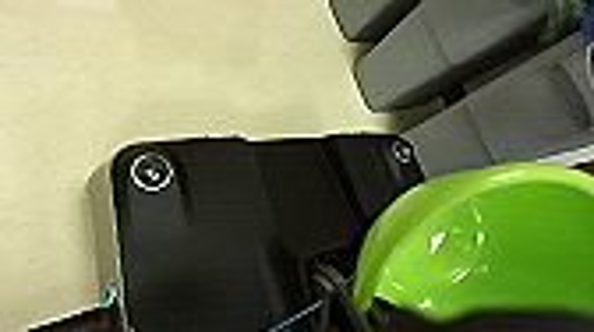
- depth from camera for point (330, 65)
A) 116.9 cm
B) 56.7 cm
- A) 116.9 cm
- Need to know if point (182, 33) is further from the camera than point (231, 234).
A) No
B) Yes
- B) Yes
- Point (323, 40) — depth?
A) 39.8 cm
B) 22.9 cm
C) 69.1 cm
D) 120.0 cm
- D) 120.0 cm
- How far is point (220, 65) from me, looking through this camera?
A) 50.9 cm
B) 94.8 cm
- B) 94.8 cm
